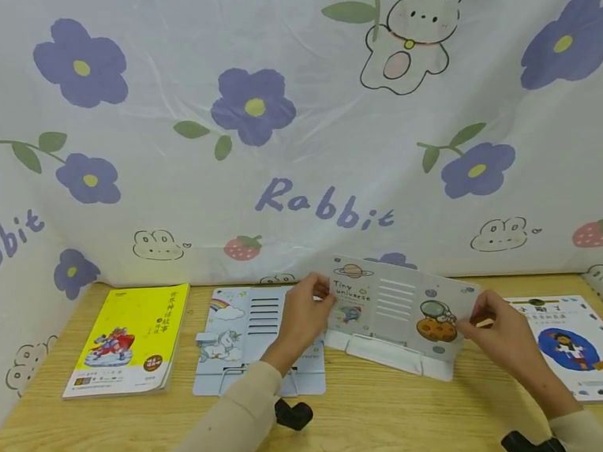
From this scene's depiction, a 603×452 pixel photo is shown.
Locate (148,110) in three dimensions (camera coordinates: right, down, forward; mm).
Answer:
(-213, -178, 521)

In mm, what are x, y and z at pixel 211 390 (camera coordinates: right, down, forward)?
(-142, 284, 608)

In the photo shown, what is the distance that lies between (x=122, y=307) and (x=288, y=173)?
0.45 metres

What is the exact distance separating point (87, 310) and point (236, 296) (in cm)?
29.3

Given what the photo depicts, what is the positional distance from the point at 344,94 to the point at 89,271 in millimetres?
625

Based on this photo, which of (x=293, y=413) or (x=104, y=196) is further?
(x=104, y=196)

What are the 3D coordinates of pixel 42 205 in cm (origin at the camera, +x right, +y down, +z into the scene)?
(-44.8, -3.9, 64.5)

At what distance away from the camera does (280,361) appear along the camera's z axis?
0.51 m

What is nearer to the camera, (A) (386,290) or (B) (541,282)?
(A) (386,290)

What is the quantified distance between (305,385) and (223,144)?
0.43 meters

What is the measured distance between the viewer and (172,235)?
2.240ft

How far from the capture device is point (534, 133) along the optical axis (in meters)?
0.56

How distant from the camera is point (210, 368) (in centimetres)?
63.0

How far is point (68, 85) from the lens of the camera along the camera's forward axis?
0.50m

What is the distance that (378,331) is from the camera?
653 mm

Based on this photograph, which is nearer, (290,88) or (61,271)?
(290,88)

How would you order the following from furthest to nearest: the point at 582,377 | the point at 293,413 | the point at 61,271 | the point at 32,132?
the point at 61,271 → the point at 582,377 → the point at 32,132 → the point at 293,413

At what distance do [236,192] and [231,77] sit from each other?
200 mm

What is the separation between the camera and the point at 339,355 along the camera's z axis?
2.130 feet

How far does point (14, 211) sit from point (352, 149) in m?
0.54

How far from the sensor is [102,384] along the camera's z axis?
2.007 ft

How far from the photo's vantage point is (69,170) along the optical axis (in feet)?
1.94

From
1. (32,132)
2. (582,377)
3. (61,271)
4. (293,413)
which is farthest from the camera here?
(61,271)
